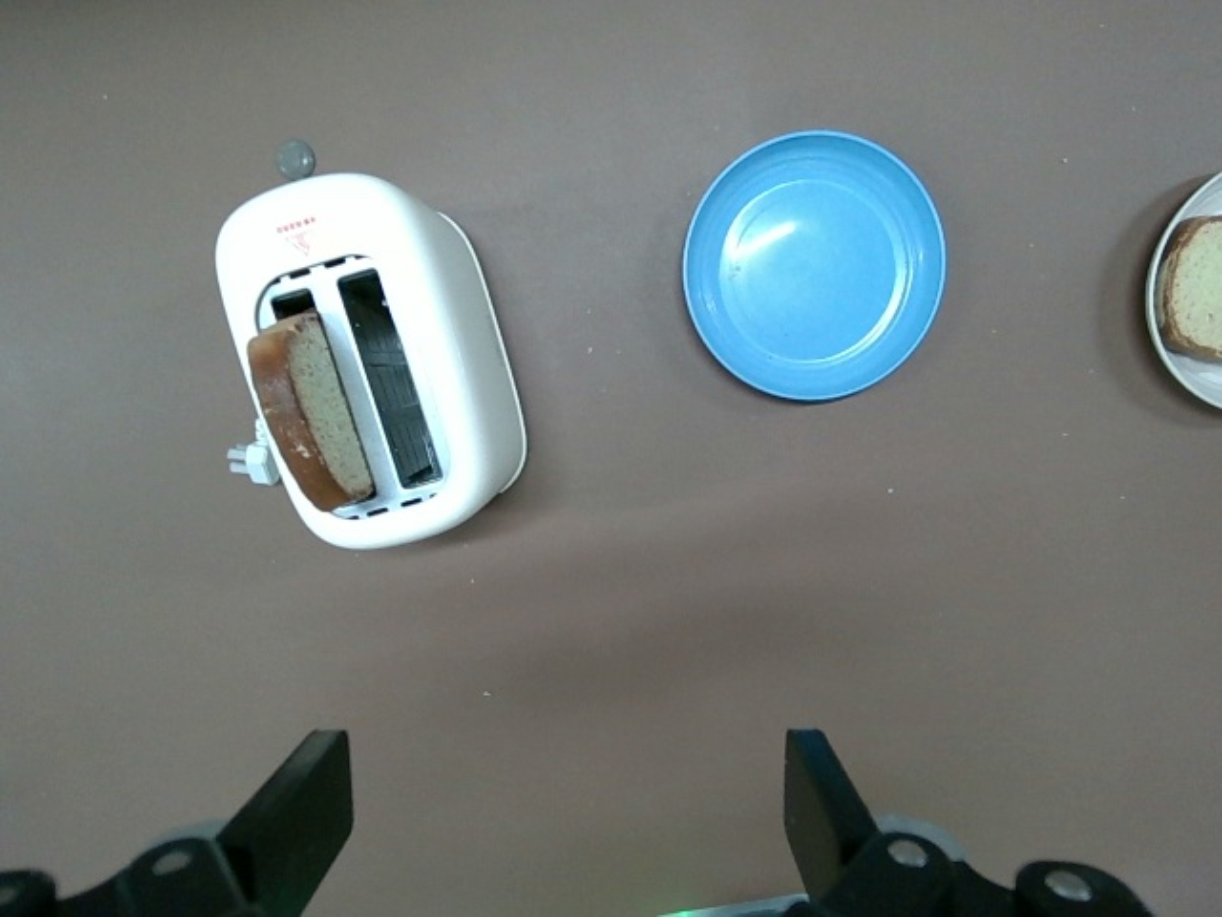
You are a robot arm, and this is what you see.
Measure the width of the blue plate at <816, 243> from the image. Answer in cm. 19.7cm.
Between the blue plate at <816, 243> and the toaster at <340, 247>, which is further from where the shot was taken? The blue plate.
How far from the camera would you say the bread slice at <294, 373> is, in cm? 37.6cm.
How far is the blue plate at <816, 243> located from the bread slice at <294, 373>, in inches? 15.4in.
